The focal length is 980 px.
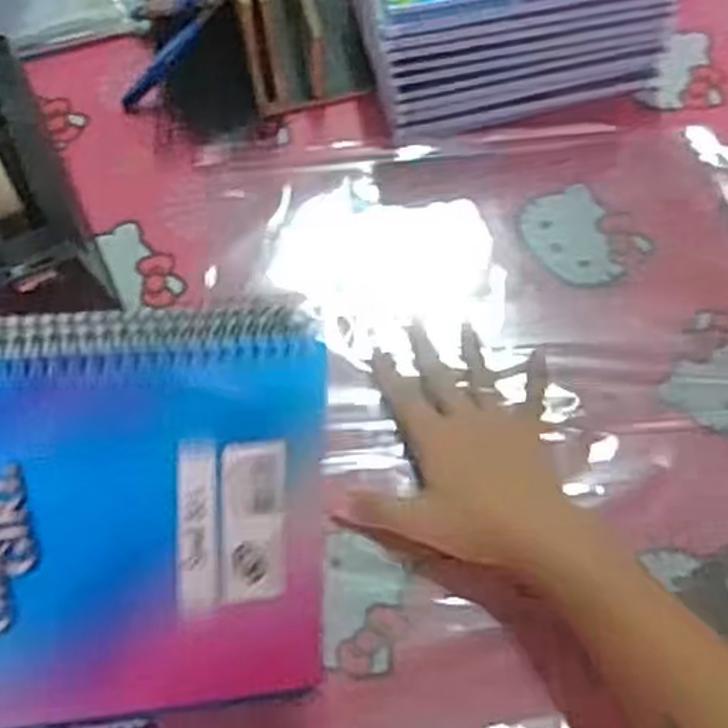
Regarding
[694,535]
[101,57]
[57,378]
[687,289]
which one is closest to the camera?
[57,378]

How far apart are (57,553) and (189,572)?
0.05 m

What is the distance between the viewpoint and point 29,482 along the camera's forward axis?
1.149 feet

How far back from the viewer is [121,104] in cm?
73.2

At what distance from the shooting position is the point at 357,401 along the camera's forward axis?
0.61 metres

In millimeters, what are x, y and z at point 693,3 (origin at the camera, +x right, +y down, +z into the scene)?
(258, -282, 763)

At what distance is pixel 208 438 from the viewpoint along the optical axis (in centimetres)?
36.8

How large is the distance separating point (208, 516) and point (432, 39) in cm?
39.2

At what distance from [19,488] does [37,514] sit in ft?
0.04

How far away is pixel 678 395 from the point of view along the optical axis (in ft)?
2.06

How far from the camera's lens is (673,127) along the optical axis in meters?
0.71

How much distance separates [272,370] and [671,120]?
0.47m

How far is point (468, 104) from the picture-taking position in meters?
0.70

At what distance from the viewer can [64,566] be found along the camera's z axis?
36.2cm

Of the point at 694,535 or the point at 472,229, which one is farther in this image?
the point at 472,229

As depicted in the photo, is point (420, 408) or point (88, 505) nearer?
point (88, 505)

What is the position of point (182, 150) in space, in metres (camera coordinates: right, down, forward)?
(-0.135, -0.159, 0.715)

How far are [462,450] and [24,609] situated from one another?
0.978 feet

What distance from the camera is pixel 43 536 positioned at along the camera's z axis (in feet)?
1.17

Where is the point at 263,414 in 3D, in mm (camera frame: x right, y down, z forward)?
(-38, 19, 372)

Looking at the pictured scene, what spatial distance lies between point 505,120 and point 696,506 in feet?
1.00

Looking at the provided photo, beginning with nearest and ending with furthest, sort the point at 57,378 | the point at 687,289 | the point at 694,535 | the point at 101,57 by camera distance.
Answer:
the point at 57,378, the point at 694,535, the point at 687,289, the point at 101,57

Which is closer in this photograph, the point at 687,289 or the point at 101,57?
the point at 687,289
